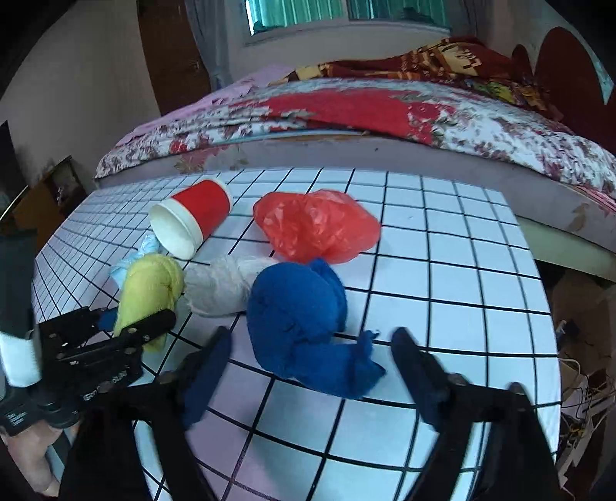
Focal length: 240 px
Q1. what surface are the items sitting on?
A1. White tabletop with a black grid

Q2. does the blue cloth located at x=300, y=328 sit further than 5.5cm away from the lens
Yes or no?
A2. yes

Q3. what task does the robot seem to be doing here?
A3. Picking up or sorting cloths and bags

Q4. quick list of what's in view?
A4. A red and white cup, a red plastic bag, blue, yellow and white bundles, gripper jaws, and a bed with a floral cover behind the table.

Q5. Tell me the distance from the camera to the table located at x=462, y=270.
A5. roughly 16.6cm

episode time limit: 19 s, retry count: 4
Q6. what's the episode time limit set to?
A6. The episode time limit is 19 s.

